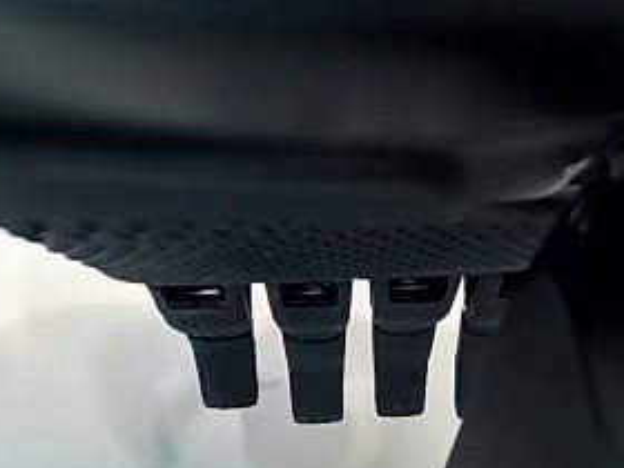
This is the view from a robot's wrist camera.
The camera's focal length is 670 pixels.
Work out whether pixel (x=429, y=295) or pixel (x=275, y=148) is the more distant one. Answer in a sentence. Pixel (x=429, y=295) is further away.
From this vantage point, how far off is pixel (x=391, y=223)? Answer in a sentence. It's roughly 7.6 centimeters from the lens.
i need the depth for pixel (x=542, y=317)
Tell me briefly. 6.7 centimeters or so.
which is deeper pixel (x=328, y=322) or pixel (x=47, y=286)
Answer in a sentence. Pixel (x=47, y=286) sits farther back.
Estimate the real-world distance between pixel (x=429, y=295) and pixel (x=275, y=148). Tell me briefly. Around 5.9 centimeters, point to point.
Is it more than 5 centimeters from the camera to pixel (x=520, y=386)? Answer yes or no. Yes
